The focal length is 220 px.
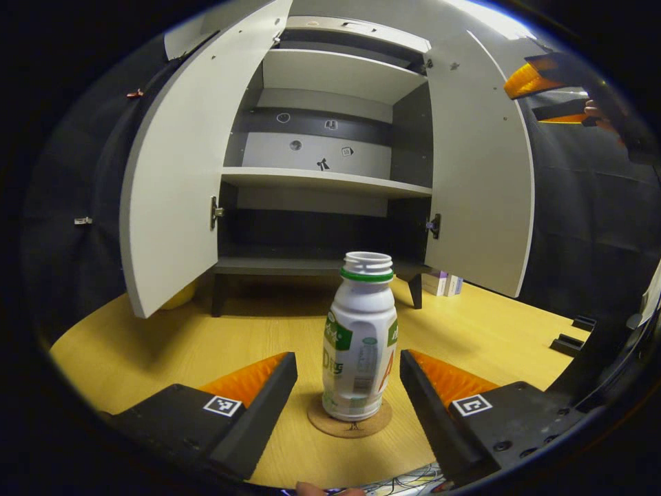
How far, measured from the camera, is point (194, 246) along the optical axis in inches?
10.96

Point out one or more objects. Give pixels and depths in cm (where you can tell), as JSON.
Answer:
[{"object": "round cork coaster", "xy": [350, 428]}, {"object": "yellow table", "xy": [135, 345]}, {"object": "white bottle", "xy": [359, 337], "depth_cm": 15.0}]

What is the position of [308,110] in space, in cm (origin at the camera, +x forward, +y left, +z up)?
(62.7, 8.7, 54.2)

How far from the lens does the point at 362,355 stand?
0.151 metres

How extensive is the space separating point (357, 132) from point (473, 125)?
45.5 centimetres

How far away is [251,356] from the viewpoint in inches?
12.21

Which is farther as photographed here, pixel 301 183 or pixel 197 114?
pixel 301 183

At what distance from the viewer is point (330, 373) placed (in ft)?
0.557

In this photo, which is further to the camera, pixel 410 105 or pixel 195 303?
pixel 410 105

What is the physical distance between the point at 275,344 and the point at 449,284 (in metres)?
0.520

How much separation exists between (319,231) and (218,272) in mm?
365

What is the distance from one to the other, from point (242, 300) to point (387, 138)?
2.537 ft

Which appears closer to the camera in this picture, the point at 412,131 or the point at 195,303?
the point at 195,303

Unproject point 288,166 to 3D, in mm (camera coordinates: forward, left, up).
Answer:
(656, 140, 297)

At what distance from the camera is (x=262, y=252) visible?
0.536 m

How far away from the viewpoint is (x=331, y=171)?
687 mm

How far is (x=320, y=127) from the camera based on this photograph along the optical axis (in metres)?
0.649

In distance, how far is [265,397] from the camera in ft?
0.277
